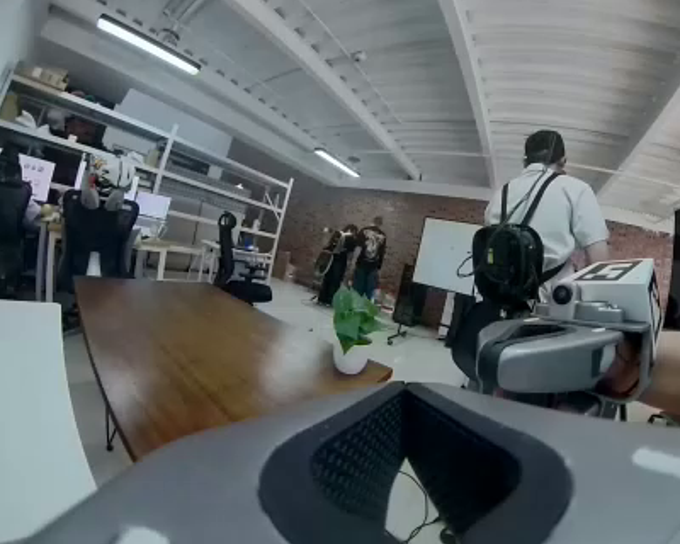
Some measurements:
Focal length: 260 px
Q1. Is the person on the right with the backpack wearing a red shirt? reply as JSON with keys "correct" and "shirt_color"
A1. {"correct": false, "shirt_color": "white"}

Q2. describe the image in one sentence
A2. A tilted wide-angle view of a workshop-style office with a wooden table, metal shelving along the left wall, a few people in the background, and grey gripper hardware in the foreground.

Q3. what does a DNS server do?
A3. It translates domain names into IP addresses.

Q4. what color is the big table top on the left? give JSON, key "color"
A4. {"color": "brown"}

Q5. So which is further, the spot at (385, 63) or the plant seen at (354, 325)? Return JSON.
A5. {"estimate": "spot at (385, 63)"}

